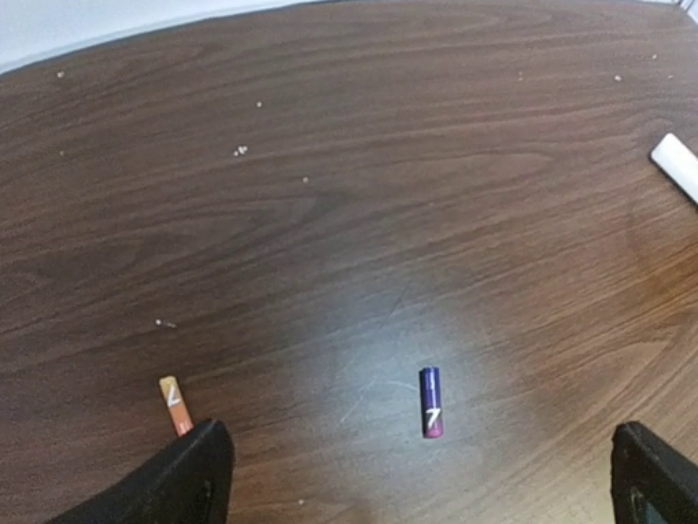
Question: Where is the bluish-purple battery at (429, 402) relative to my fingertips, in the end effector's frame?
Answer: Right: 0.6 cm / down: 12.4 cm / forward: 12.9 cm.

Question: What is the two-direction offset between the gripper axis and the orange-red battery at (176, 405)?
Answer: Left: 14.0 cm / down: 10.7 cm.

